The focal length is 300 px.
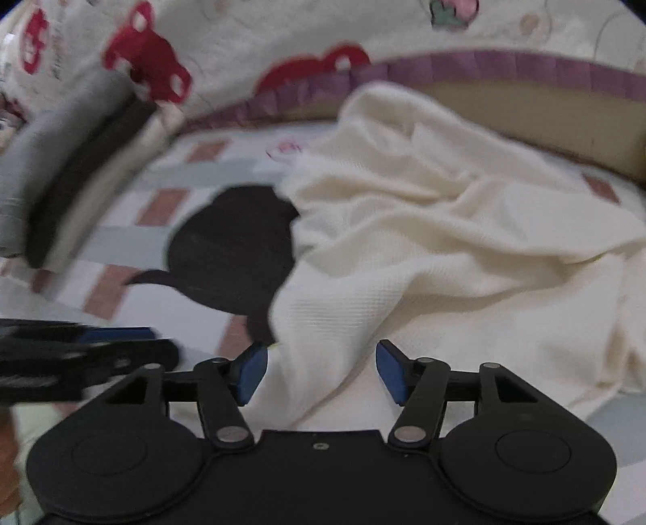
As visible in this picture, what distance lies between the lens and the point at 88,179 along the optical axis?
12.80 inches

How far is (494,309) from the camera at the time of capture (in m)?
0.178

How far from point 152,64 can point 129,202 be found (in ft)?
0.900

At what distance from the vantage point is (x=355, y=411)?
169 mm

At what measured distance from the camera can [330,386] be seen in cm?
15.8

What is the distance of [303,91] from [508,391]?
454mm

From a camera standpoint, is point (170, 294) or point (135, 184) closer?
point (170, 294)

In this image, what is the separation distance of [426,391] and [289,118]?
46.9cm

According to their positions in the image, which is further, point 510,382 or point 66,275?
point 66,275

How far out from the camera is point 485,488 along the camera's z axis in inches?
1.40

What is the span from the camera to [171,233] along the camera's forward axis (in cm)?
31.6

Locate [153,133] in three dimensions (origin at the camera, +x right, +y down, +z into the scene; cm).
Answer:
(-27.7, -23.5, 41.9)

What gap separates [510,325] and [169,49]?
1.969ft

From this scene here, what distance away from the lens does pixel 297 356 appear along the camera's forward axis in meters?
0.154

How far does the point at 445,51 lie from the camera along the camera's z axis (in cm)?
28.5

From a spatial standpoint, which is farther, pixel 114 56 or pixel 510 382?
pixel 114 56

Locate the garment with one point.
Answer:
[444, 242]

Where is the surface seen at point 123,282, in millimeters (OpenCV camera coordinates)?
(-214, 13, 284)
